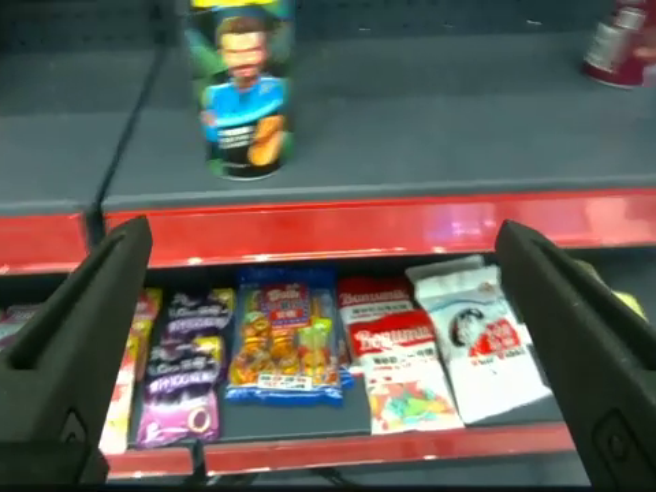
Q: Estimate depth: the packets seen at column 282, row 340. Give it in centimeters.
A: 66.2 cm
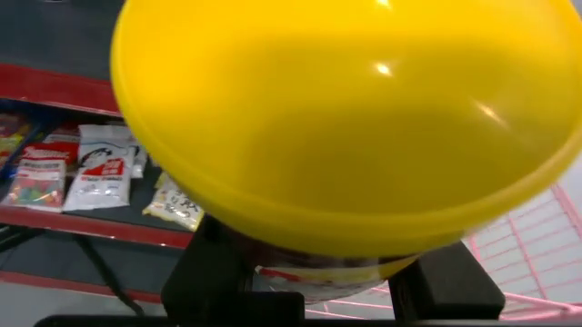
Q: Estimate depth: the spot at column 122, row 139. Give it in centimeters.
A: 75.1 cm
